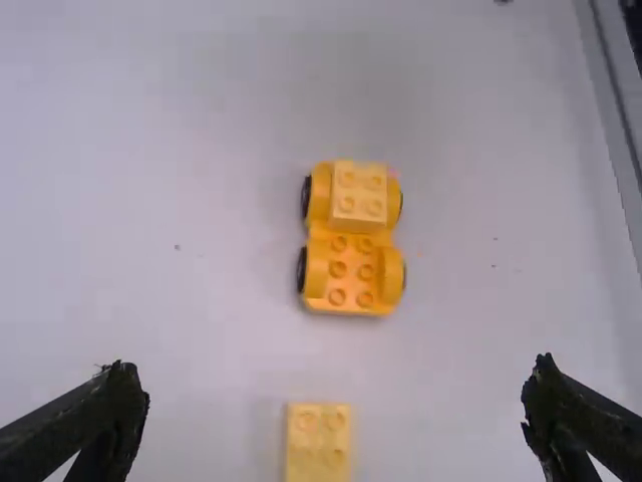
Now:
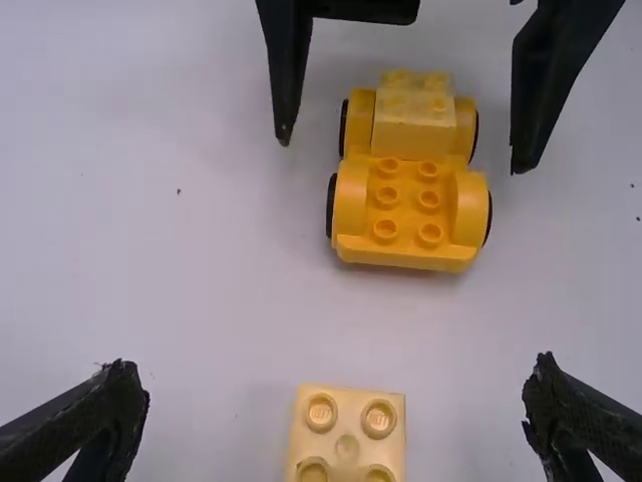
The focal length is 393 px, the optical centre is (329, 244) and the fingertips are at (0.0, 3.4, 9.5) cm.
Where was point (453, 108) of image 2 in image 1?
[386, 203]
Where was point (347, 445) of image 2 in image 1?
[322, 437]
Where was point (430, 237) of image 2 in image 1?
[367, 301]
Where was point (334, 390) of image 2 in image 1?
[312, 406]
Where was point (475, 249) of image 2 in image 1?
[395, 305]
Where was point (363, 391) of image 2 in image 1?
[328, 404]
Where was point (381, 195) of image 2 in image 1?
[335, 267]
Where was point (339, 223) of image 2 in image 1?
[309, 290]
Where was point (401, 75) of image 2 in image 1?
[352, 177]
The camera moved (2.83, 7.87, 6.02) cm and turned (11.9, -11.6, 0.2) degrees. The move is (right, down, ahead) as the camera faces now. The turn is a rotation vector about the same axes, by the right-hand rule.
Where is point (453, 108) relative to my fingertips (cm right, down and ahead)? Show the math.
In image 1: (386, 203)
Lens distortion: small
With the camera's turn undone = (386, 203) rotated by (-11.9, 11.6, -0.2) degrees = (471, 285)
Disparity in y = 285 - 108 = 177 px
Pixels from centre = 285 - 244 = 41 px
Depth = (focal length × move down - pixels from centre × move ahead) / disparity = (393 × 7.87 - 41 × 6.02) / 177 = (3092.91 - 246.82) / 177 = 2846.09 / 177 = 16.1 cm
Right of the camera = (x - centre x) × depth / focal length = (453 - 329) × 16.1 / 393 = 5.1 cm
Down from the camera = (y - centre y) × depth / focal length = (108 - 244) × 16.1 / 393 = -5.6 cm
From the fingertips = (right, down, depth) - fingertips = (5.1, -5.6, 16.1) - (0.0, 3.4, 9.5) = (5.1, -9.0, 6.6) cm
If I closed now, would that point be between the fingertips? no
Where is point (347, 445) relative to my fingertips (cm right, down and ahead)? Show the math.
In image 1: (322, 437)
Lens distortion: small
With the camera's turn undone = (322, 437) rotated by (-11.9, 11.6, -0.2) degrees = (408, 557)
Disparity in y = 557 - 445 = 112 px
Pixels from centre = 557 - 244 = 313 px
Depth = (focal length × move down - pixels from centre × move ahead) / disparity = (393 × 7.87 - 313 × 6.02) / 112 = (3092.91 - 1884.26) / 112 = 1208.65 / 112 = 10.8 cm
Right of the camera = (x - centre x) × depth / focal length = (347 - 329) × 10.8 / 393 = 0.5 cm
Down from the camera = (y - centre y) × depth / focal length = (445 - 244) × 10.8 / 393 = 5.5 cm
From the fingertips = (right, down, depth) - fingertips = (0.5, 5.5, 10.8) - (0.0, 3.4, 9.5) = (0.5, 2.1, 1.3) cm
If I closed now, would that point be between the fingertips? no
